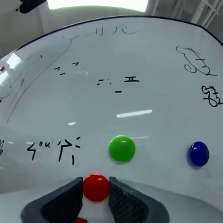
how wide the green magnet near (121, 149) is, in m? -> ~0.029 meters
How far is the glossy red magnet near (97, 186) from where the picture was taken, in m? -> ~0.104 meters
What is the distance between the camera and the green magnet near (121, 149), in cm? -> ~10.9 centimeters
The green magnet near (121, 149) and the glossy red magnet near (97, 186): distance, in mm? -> ~50 millimeters
